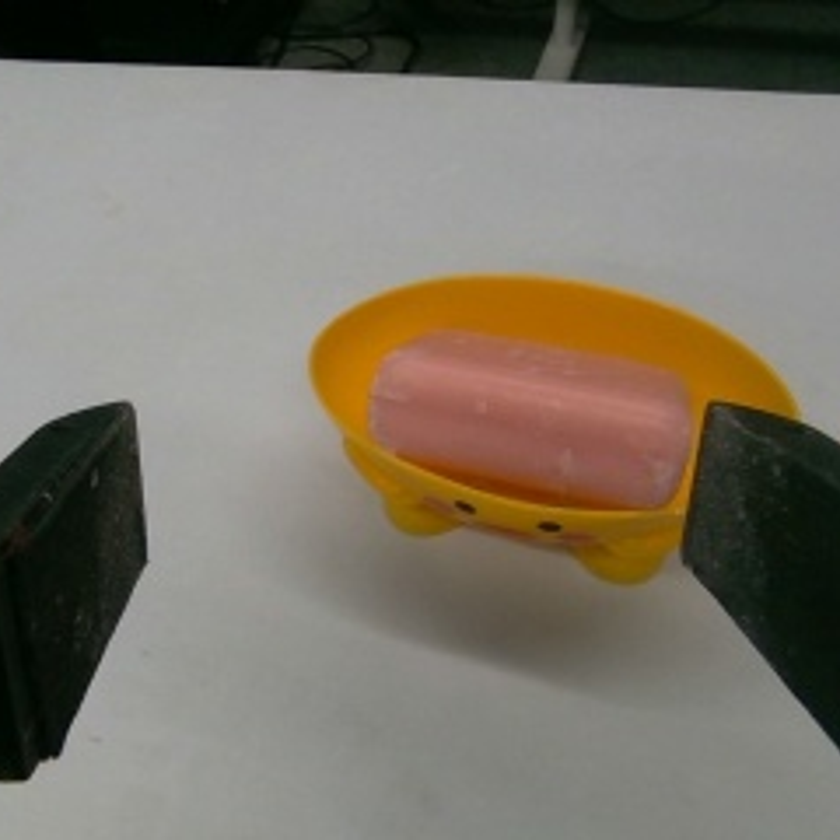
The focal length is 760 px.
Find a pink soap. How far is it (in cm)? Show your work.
Pixel: (530, 418)
Opposite edges: (515, 491), (545, 343)
Span in the image = √((545 - 515)² + (491 - 343)²) = 151 px
True span ≈ 3.8 cm
Distance = focal length · true span / span in the image = 760 · 3.8 / 151 = 19.1 cm
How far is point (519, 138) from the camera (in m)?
0.350
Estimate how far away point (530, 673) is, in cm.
21.3
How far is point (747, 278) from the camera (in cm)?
28.4
